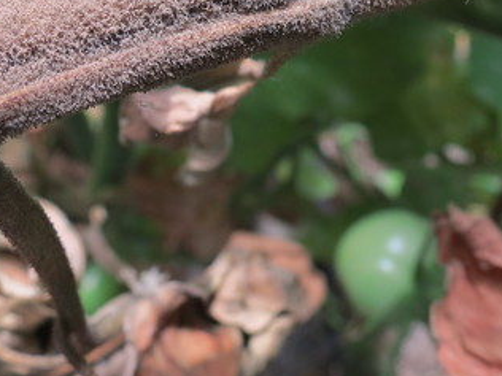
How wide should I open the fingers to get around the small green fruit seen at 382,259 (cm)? about 2.0 cm
